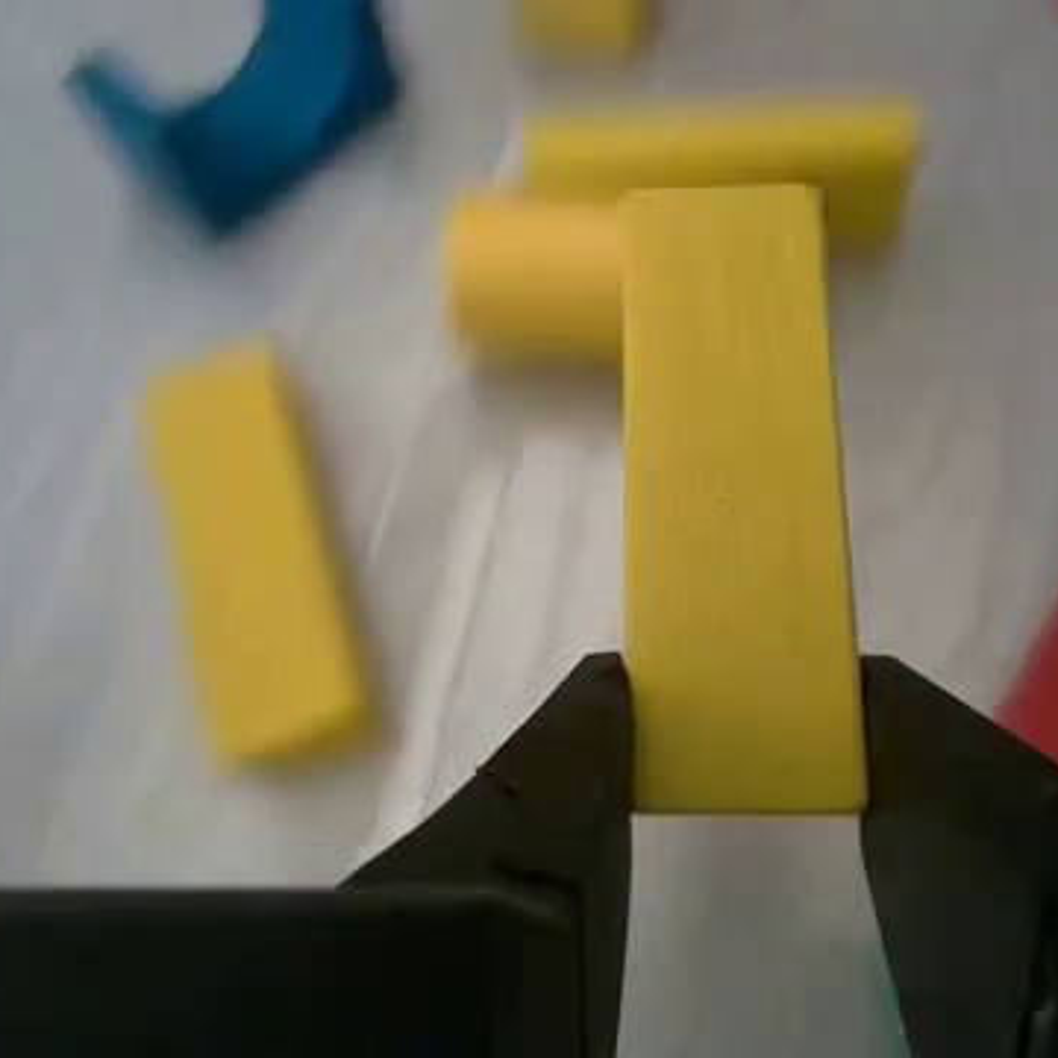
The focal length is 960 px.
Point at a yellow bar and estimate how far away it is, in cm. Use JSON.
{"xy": [830, 145], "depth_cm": 17.7}
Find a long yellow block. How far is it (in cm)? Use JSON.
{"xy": [739, 562], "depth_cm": 10.1}
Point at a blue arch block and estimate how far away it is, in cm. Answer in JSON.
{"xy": [227, 148], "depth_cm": 19.7}
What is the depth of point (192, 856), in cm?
15.6
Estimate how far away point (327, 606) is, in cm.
15.7
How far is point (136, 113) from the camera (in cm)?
18.2
